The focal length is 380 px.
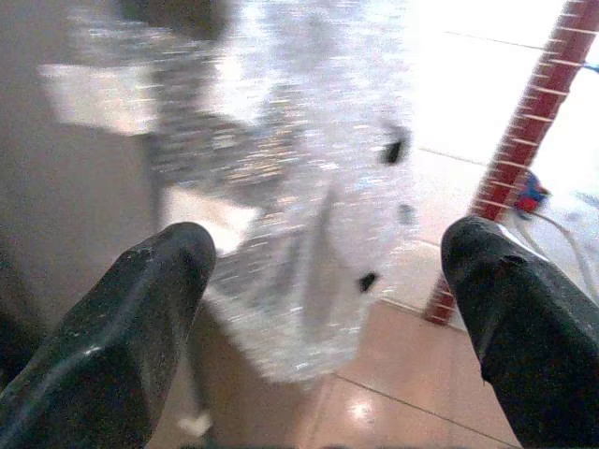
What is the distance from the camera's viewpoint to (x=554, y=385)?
6.0 centimetres

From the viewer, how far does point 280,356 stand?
12.86 inches

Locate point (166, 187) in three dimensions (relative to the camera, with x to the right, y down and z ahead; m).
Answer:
(-0.084, -0.023, 0.233)

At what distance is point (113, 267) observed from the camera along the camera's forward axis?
72mm

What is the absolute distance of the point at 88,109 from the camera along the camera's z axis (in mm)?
225

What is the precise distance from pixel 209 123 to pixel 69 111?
0.100 metres

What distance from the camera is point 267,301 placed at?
0.291m

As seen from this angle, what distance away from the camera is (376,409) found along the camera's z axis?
86.0 cm

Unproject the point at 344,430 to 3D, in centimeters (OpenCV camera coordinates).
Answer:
(9.2, 45.0, 82.1)

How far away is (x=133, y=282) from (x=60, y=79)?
210 millimetres

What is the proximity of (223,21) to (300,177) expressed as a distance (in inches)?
3.74

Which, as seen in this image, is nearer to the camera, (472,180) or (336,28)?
(336,28)

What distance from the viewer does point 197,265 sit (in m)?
0.090

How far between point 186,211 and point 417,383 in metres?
0.857

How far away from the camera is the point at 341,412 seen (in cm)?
84.6

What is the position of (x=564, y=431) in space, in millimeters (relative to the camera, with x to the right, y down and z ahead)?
(41, 33, 59)

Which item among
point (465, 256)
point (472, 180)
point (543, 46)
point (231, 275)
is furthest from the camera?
point (472, 180)

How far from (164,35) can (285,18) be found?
0.196 feet

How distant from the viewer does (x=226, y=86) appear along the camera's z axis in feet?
0.621

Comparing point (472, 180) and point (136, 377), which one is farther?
point (472, 180)

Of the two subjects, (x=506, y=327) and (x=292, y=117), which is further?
(x=292, y=117)

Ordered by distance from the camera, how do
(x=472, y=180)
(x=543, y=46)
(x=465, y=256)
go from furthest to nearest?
(x=472, y=180) > (x=543, y=46) > (x=465, y=256)

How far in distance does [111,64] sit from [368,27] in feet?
0.469
